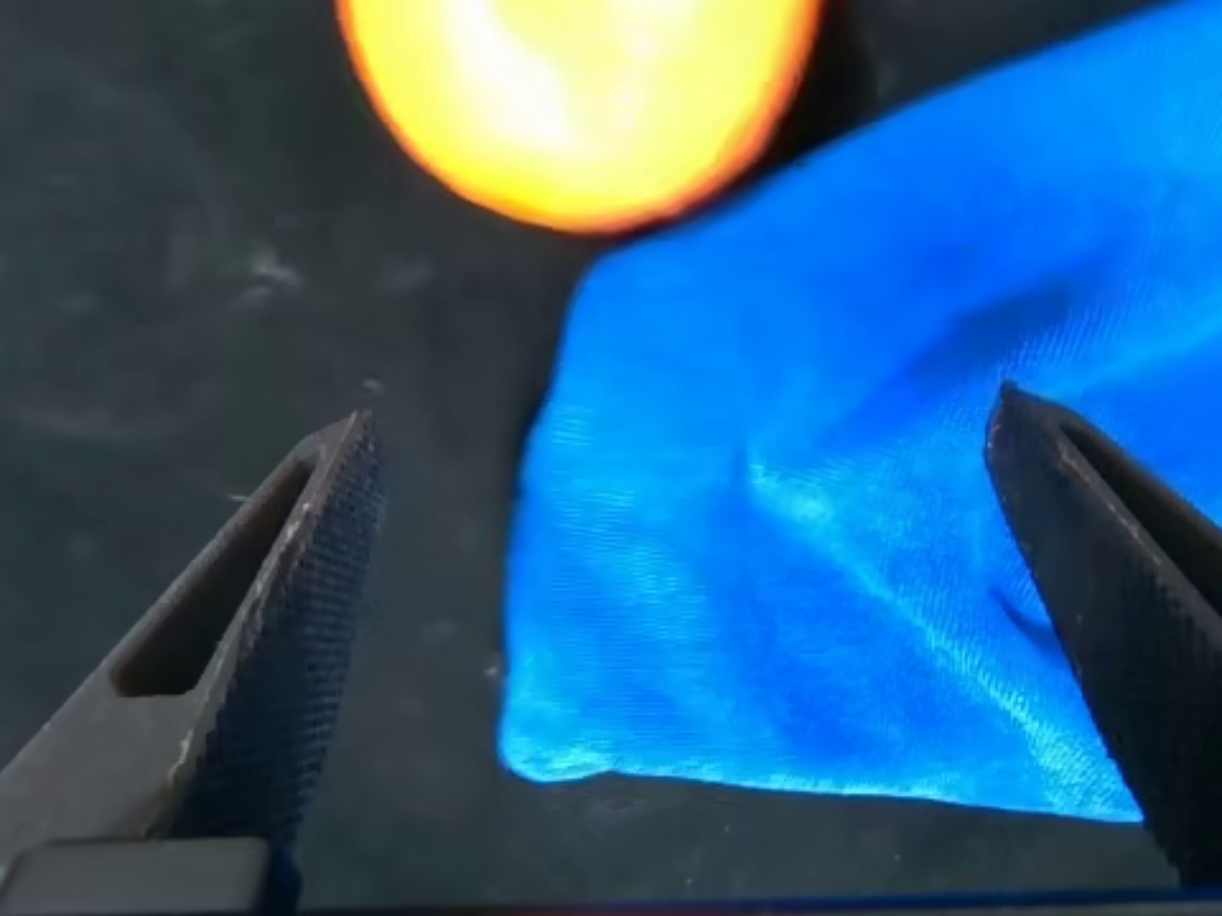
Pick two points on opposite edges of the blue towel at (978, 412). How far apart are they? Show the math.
Physical span ≈ 15.0 cm
Edges: (952, 802), (1002, 71)
Span in the image = √((1002 - 952)² + (802 - 71)²) = 733 px
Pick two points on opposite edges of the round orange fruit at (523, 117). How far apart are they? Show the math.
Physical span ≈ 6.2 cm
Edges: (380, 117), (782, 117)
Span in the image = 782 - 380 = 402 px
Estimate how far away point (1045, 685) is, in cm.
16.5
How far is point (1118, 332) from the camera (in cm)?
14.8
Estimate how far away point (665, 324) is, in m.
0.147
